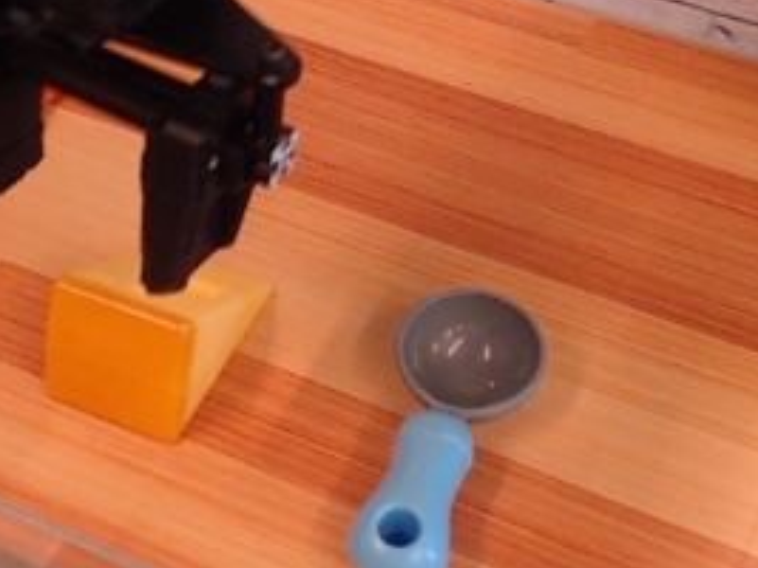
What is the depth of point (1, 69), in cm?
39.8
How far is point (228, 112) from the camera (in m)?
0.355
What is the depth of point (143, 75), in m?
0.371
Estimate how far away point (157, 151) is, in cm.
36.0
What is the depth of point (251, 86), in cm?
35.8
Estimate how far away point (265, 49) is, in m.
0.349
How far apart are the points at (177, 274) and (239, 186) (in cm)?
2.5
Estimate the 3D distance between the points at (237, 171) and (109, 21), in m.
0.043
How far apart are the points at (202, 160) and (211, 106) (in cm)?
1.1
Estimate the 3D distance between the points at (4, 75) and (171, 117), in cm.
6.6
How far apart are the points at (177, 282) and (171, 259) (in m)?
0.007
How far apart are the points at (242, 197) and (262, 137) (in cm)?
3.4
